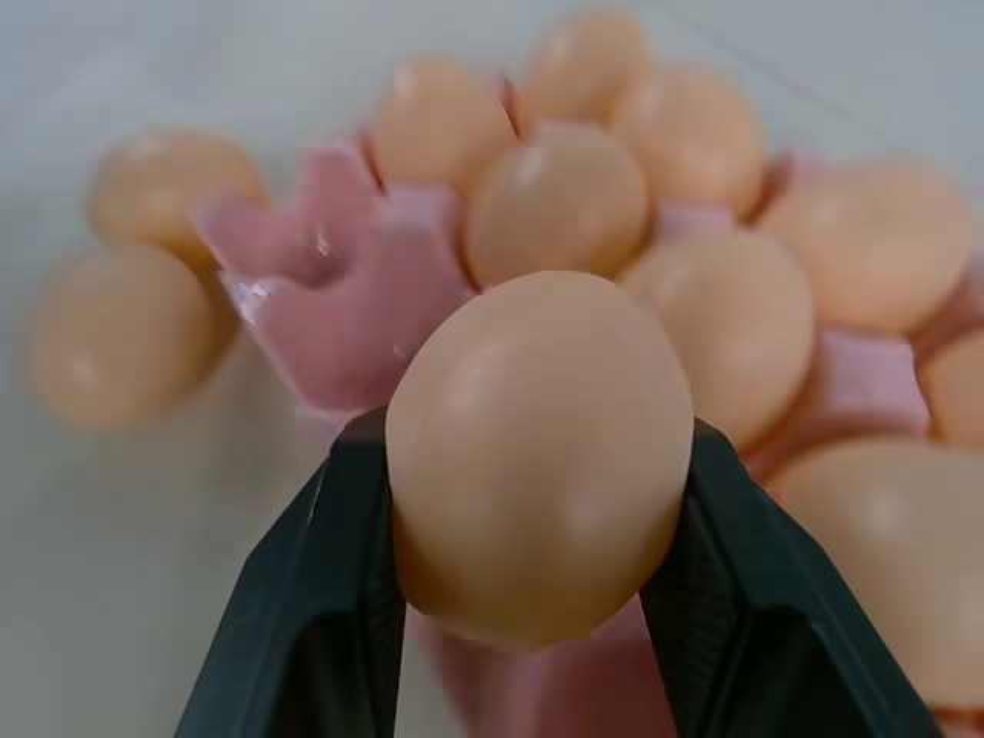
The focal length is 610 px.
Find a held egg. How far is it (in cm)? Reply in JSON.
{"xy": [538, 452], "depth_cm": 6.3}
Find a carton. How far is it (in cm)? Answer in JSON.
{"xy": [346, 294], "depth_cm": 13.0}
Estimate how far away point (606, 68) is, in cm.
15.4
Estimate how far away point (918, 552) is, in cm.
8.4
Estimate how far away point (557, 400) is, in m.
0.065
